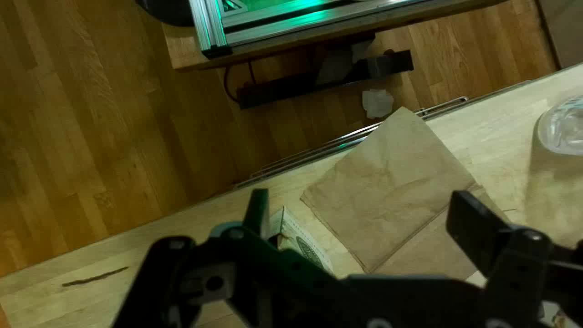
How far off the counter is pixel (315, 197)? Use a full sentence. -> Measured up from the counter, pixel (315, 197) is at 0.0 cm.
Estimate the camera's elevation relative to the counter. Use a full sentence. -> The lens's height over the counter is 39.1 cm.
